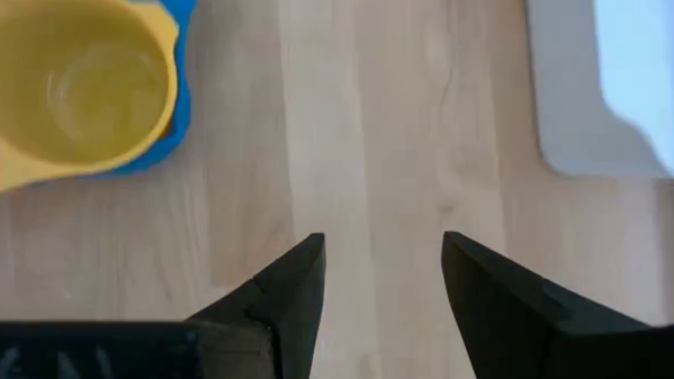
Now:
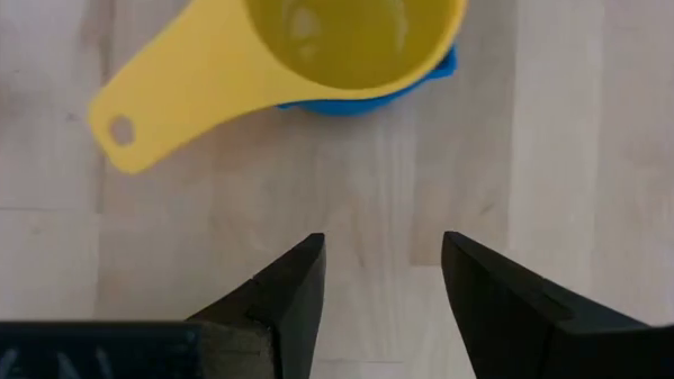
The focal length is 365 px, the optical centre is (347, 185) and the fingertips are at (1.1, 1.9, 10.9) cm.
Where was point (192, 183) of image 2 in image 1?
out of view
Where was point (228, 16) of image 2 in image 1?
out of view
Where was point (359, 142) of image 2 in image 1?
[154, 189]
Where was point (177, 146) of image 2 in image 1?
out of view
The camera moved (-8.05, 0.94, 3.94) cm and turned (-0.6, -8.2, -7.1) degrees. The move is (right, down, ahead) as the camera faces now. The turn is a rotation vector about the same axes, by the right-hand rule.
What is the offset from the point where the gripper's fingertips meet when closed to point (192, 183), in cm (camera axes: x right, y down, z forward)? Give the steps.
Same point in image 1: out of view, so can't triangulate
Depth: about 16.0 cm
Right of the camera = (x - centre x) * depth / focal length = (192 - 347) * 16.0 / 365 = -6.8 cm
Down from the camera = (y - centre y) * depth / focal length = (183 - 185) * 16.0 / 365 = -0.1 cm
Offset = (right, down, depth) - fingertips = (-6.8, -0.1, 16.0) - (1.1, 1.9, 10.9) = (-7.9, -2.0, 5.1) cm
Is that point where the fingertips would close? no
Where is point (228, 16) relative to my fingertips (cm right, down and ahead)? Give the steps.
Same point in image 1: out of view, so can't triangulate
Depth: about 11.1 cm
Right of the camera = (x - centre x) * depth / focal length = (228 - 347) * 11.1 / 365 = -3.6 cm
Down from the camera = (y - centre y) * depth / focal length = (16 - 185) * 11.1 / 365 = -5.1 cm
Offset = (right, down, depth) - fingertips = (-3.6, -5.1, 11.1) - (1.1, 1.9, 10.9) = (-4.7, -7.0, 0.2) cm
Is that point where the fingertips would close? no
